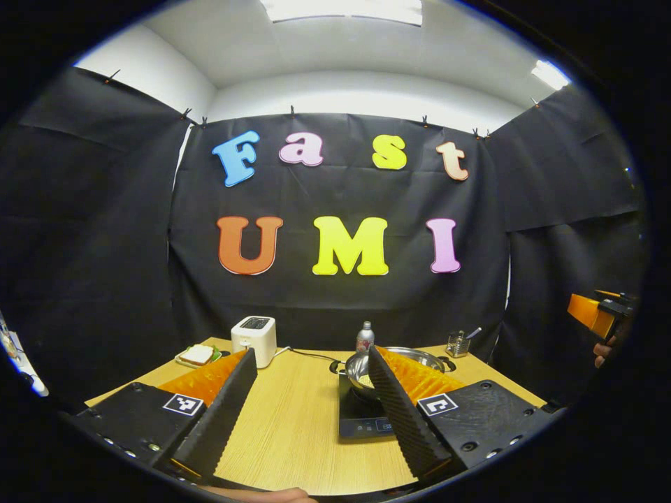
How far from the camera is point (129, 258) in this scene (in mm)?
662

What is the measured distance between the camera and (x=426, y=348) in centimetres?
79.5

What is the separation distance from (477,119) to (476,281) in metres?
1.252

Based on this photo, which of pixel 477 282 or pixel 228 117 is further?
pixel 228 117

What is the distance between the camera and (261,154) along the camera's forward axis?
1043mm

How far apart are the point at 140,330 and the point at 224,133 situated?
4.238 ft

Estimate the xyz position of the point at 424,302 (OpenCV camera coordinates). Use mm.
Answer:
(419, 264, 961)

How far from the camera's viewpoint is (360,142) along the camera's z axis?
3.567 ft

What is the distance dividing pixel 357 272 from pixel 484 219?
29.03 inches

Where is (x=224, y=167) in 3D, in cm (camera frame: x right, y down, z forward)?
(-58.1, -51.7, 100.9)

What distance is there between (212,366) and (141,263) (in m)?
1.012

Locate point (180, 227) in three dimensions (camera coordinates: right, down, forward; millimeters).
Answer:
(-780, -145, 931)

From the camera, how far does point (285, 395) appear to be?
1.573 feet

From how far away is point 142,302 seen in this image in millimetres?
684

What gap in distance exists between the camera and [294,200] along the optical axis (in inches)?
39.96

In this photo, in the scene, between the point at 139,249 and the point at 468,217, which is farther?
the point at 468,217

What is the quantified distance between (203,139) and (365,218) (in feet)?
3.636

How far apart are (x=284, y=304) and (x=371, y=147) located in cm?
101.2

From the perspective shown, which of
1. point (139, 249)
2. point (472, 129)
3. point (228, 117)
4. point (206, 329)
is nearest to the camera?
point (139, 249)

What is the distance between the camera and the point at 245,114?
1245mm

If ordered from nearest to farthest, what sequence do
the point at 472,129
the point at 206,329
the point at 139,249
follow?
the point at 139,249 < the point at 206,329 < the point at 472,129

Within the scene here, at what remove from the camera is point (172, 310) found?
836 mm
